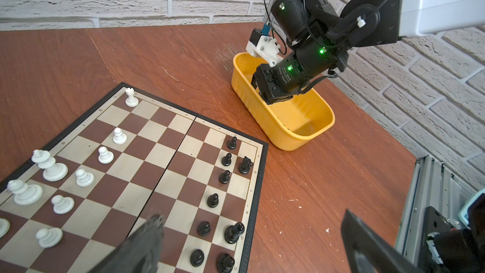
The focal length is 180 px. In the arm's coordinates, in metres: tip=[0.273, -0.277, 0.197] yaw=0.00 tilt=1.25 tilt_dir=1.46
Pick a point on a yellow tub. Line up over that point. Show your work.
Yellow tub: at (292, 140)
Spot straight below the gripper: (205, 271)
Gap right in the picture ≈ 0.128 m
Gap up in the picture ≈ 0.182 m
Picture right, in the arm's axes = (cos(yaw), sin(yaw)) = (cos(0.00), sin(0.00)) = (1.000, 0.000)
Picture up, in the arm's axes = (-sin(yaw), cos(yaw)) = (0.000, 1.000)
Move = gap right * picture right + gap up * picture up = 0.128 * (1.000, 0.000) + 0.182 * (0.000, 1.000) = (0.128, 0.182) m
Target = tip + move = (0.273, -0.277) + (0.128, 0.182) = (0.401, -0.095) m
Distance to move = sqrt(0.128^2 + 0.182^2) = 0.223 m
Lined up already (within 0.02 m)? 0.223 >= 0.02, so no
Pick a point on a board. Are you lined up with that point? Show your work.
Board: at (156, 162)
Spot straight below the gripper: (205, 271)
Gap right in the picture ≈ -0.093 m
Gap up in the picture ≈ 0.113 m
Picture right, in the arm's axes = (cos(yaw), sin(yaw)) = (cos(0.00), sin(0.00)) = (1.000, 0.000)
Picture up, in the arm's axes = (-sin(yaw), cos(yaw)) = (0.000, 1.000)
Move = gap right * picture right + gap up * picture up = -0.093 * (1.000, 0.000) + 0.113 * (0.000, 1.000) = (-0.093, 0.113) m
Target = tip + move = (0.273, -0.277) + (-0.093, 0.113) = (0.180, -0.164) m
Distance to move = sqrt((-0.093)^2 + 0.113^2) = 0.146 m
Lined up (within 0.02 m)? 0.146 >= 0.02, so no
